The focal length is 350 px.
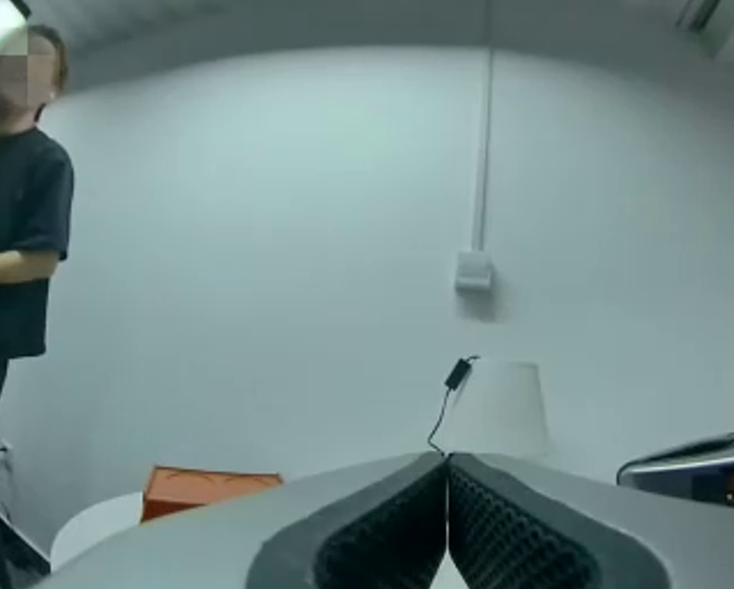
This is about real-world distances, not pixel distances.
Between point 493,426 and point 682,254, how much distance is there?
2.471 ft

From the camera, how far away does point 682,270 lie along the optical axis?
708 millimetres

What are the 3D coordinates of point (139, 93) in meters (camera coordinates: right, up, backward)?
(-1.113, 0.918, -1.420)

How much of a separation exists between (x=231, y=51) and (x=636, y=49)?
168.0 centimetres

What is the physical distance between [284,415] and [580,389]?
2.421ft

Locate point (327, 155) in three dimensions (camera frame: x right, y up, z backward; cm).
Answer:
(-13.0, 42.8, -104.6)

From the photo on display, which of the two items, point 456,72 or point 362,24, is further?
point 362,24

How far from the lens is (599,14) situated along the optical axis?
982 millimetres

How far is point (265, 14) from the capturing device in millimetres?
1363

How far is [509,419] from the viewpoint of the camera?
55.7 cm

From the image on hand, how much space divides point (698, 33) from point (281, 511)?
79.87 inches

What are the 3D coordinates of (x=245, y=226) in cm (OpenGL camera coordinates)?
(-37.2, 20.2, -104.8)

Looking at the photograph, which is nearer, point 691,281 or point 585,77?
point 691,281

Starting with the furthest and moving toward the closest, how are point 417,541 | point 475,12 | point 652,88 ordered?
1. point 475,12
2. point 652,88
3. point 417,541

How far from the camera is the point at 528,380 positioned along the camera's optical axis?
586 mm

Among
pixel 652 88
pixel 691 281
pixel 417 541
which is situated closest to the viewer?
pixel 417 541

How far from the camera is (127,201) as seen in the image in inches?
48.05

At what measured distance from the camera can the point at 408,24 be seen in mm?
1146

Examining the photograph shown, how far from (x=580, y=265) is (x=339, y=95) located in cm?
95.4

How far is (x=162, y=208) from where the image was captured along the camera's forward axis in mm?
1159

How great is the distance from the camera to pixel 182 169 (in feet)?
3.889

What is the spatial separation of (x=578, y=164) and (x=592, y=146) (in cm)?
9.4

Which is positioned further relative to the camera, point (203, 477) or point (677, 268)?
point (677, 268)
